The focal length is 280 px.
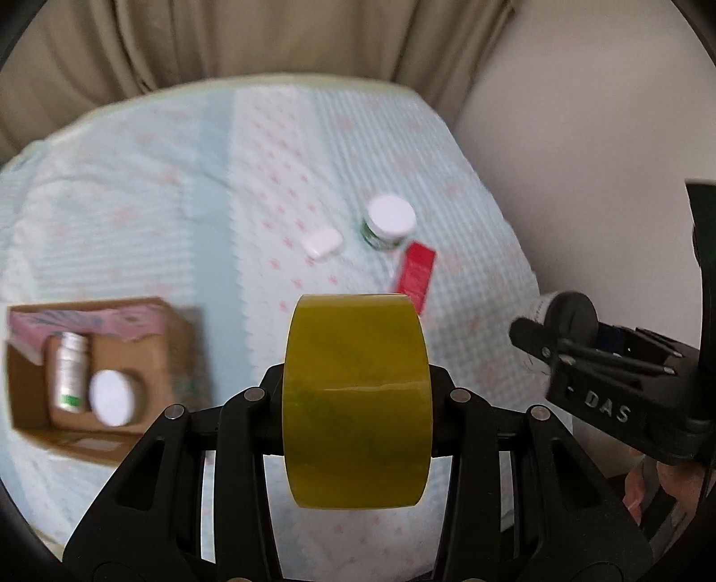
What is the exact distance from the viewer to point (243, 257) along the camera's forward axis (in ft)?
1.116

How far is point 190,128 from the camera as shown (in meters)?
0.404

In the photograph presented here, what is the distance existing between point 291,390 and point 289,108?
56.8cm

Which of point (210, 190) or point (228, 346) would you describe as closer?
point (228, 346)

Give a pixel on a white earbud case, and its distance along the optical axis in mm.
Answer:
(325,242), 369 mm

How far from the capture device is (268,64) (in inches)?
20.07

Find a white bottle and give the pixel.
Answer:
(70, 372)

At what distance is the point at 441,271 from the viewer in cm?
39.7

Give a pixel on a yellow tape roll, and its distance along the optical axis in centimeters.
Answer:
(355, 416), 5.8 centimeters

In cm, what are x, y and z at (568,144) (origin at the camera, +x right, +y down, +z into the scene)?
(45.0, -27.7, 40.7)

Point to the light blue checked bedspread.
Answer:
[134,202]

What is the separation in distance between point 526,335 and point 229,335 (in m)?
0.300

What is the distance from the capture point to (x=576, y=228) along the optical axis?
17.17 inches

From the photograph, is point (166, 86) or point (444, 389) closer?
point (444, 389)

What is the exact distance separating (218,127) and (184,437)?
1.751ft

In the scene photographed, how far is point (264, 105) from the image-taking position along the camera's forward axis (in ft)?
1.521

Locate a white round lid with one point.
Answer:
(112, 398)

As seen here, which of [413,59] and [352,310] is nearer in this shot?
[352,310]

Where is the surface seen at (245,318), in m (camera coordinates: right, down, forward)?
(-0.136, 0.052, 0.311)

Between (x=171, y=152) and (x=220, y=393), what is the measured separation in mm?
411

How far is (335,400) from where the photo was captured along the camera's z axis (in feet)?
0.193

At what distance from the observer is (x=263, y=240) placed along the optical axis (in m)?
0.355

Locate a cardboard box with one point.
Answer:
(165, 354)
